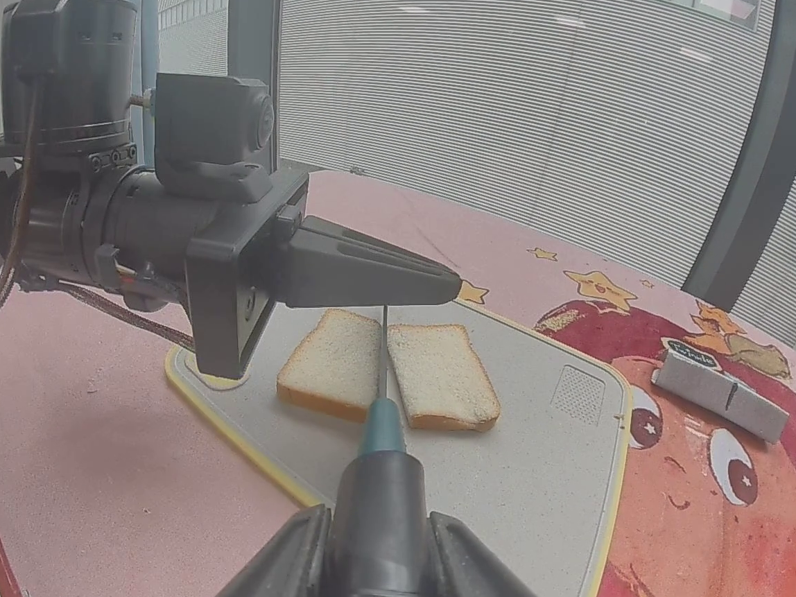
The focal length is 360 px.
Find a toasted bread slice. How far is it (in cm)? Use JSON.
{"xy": [331, 364], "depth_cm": 19.8}
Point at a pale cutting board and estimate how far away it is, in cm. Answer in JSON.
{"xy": [549, 447], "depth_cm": 17.8}
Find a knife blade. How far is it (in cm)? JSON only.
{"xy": [383, 349], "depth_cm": 20.8}
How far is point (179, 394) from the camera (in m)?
0.187
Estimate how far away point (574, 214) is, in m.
0.799
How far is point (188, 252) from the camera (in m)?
0.093
